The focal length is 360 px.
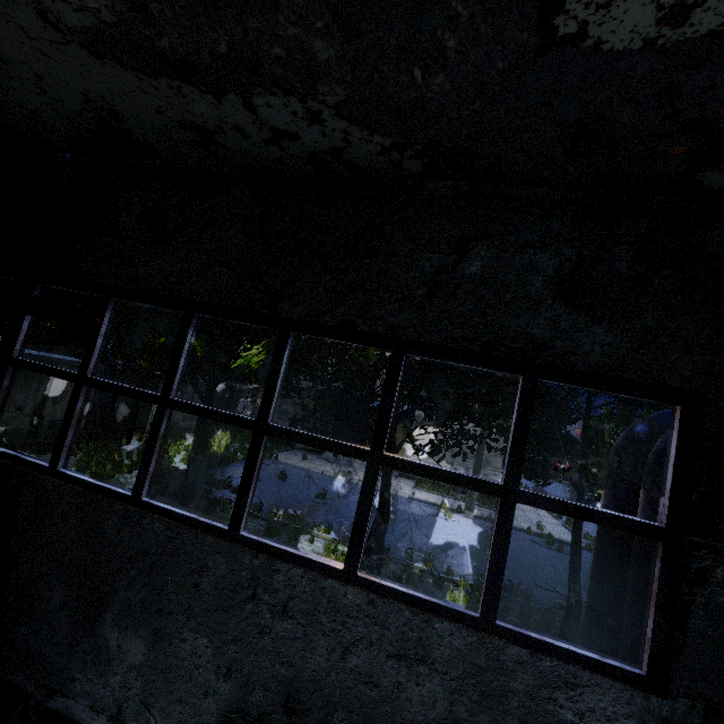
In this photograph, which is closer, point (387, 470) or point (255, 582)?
point (255, 582)

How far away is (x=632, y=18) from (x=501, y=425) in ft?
22.1

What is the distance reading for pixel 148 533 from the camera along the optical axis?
13.3 feet

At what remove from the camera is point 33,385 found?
13625 millimetres

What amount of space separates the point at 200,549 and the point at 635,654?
4.67 meters

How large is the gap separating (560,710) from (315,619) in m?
2.20

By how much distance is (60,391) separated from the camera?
14633 millimetres

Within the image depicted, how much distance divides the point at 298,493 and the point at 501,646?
13592mm

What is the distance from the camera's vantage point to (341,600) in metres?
3.50

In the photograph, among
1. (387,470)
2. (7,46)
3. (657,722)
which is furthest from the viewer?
(387,470)

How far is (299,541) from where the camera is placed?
10883 mm

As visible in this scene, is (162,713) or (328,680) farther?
(162,713)

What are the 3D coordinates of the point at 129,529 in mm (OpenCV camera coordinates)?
(-2631, 1902, 4098)

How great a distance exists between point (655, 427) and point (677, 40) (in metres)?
4.30

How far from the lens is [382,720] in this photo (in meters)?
3.27

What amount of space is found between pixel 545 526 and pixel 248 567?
21.5 m

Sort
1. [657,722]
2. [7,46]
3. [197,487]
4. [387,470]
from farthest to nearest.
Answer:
1. [197,487]
2. [387,470]
3. [7,46]
4. [657,722]

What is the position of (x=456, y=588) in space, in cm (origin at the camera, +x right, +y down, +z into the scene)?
(264, 635, 1013)

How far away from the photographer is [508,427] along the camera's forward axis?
9891 millimetres

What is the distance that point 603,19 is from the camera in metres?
2.18

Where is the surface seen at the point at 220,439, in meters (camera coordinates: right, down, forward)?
(-8.90, 4.86, 22.69)

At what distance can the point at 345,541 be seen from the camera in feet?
37.2
